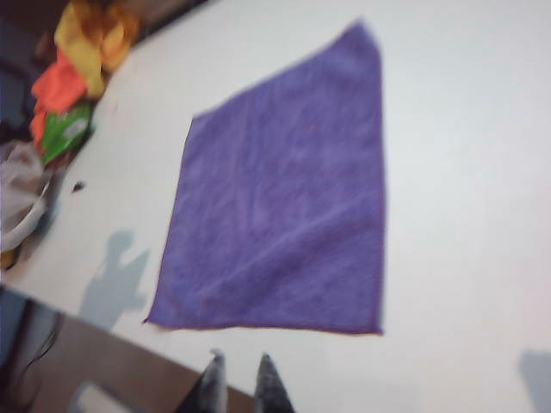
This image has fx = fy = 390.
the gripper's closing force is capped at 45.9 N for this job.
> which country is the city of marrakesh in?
marrakesh is in morocco.
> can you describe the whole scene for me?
a purple cloth is spread out on a white tabletop, with a few shadows falling on the table. off to the left there's a blurry pile of colourful things in yellow, orange and green. the dark tips of a gripper poke in at the bottom edge.
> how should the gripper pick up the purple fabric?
pinch it gently at a corner or edge and lift slowly so it doesn't bunch up.
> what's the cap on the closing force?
it's capped at 45.9 N.
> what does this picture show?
it's a view from a gripper's camera of a purple cloth laid out on a white table, with some colourful items off to the left.
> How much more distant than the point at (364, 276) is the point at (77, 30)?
54.4 cm
